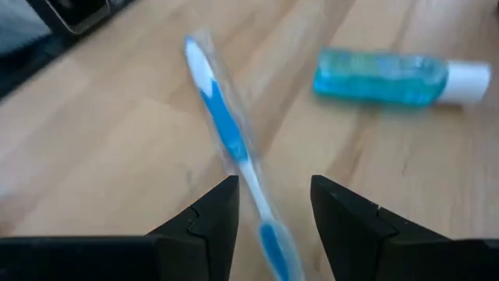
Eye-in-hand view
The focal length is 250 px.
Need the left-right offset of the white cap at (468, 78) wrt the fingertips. right: 0.109 m
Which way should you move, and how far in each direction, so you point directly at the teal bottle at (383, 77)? right: 0.065 m and up: 0.040 m
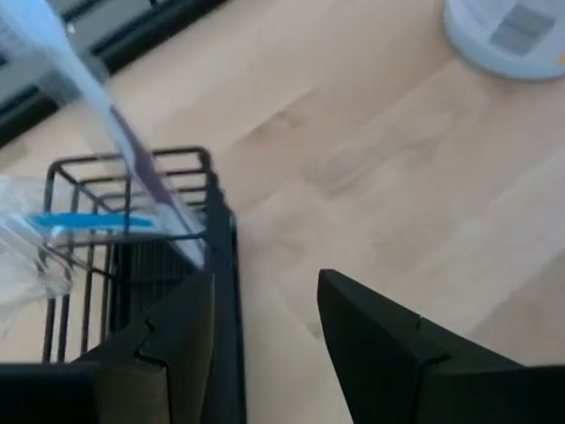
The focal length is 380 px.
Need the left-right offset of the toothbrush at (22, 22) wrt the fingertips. left: 0.066 m
